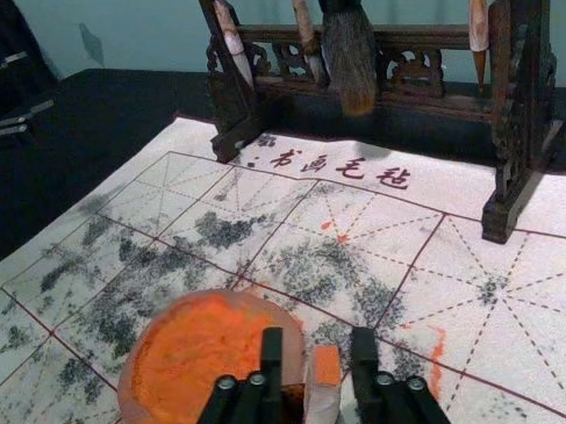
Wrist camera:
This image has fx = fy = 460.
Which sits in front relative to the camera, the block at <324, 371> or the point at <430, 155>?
The block at <324, 371>.

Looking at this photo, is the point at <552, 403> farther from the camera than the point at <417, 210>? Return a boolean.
False

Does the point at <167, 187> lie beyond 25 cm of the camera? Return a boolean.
True

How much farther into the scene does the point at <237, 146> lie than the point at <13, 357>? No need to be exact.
About 11 cm.

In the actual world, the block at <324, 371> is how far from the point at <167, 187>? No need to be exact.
About 31 cm.

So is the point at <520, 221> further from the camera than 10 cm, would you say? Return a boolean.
True

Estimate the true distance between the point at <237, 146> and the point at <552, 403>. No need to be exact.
About 32 cm.

